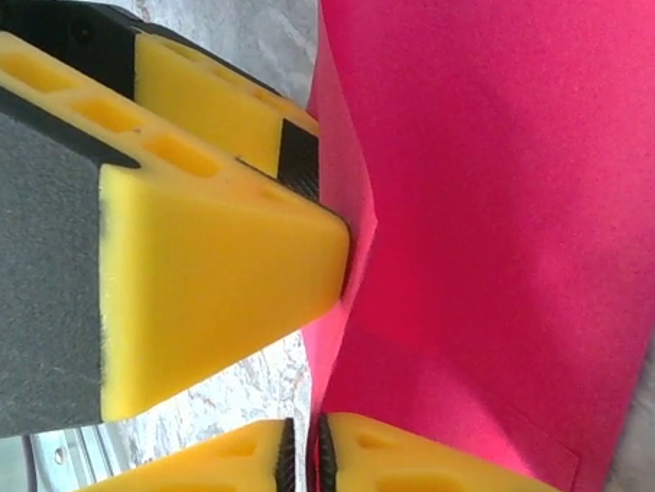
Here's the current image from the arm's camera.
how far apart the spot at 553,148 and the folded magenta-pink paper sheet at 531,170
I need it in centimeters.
0.5cm.
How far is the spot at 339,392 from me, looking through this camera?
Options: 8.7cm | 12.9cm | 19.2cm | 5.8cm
12.9cm
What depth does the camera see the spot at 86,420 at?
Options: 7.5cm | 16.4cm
7.5cm
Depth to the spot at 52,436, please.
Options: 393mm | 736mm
393mm
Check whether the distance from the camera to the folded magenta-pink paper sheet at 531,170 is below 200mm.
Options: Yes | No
Yes
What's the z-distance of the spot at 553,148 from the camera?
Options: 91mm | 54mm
91mm
